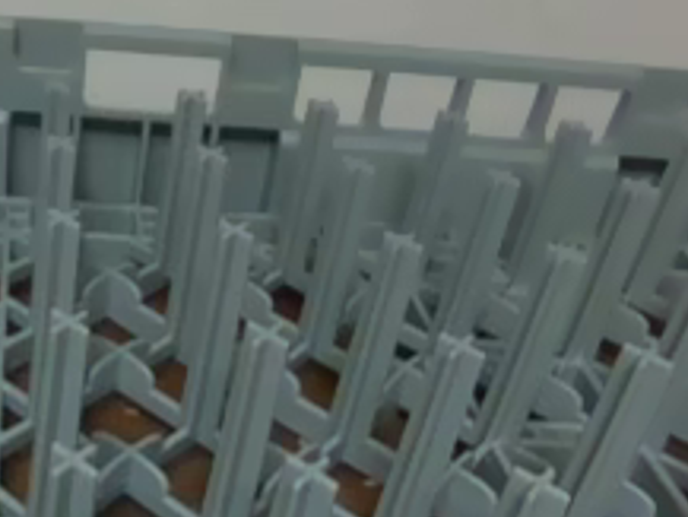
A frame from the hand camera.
Query: Would you say the point at 404,290 lies more than 70 cm from where the camera is?
A) Yes
B) No
Result: B
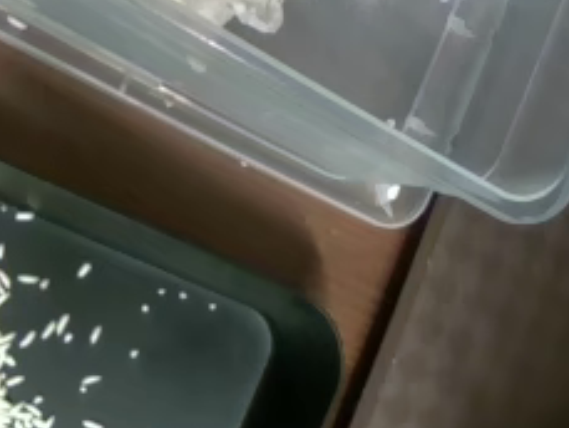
Query: Would you say the point at 344,302 lies more than 50 cm from where the camera is?
A) Yes
B) No
Result: B
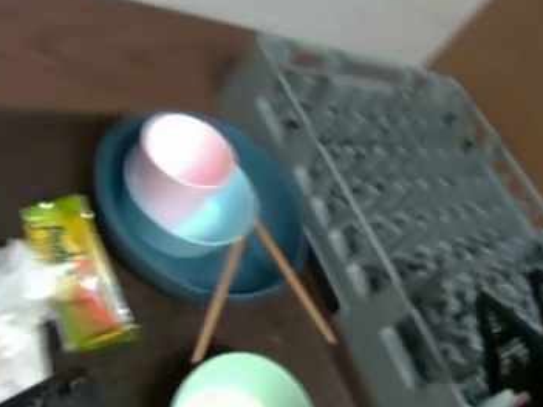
Query: Would you say the point at 399,172 lies more than 200 cm from where the camera is?
A) Yes
B) No
Result: B
